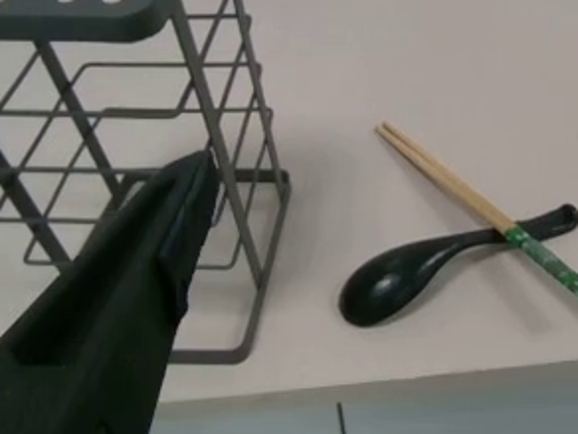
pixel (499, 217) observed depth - 375mm
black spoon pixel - (436, 266)
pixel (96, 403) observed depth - 86mm
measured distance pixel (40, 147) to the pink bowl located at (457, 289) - Pink bowl not found
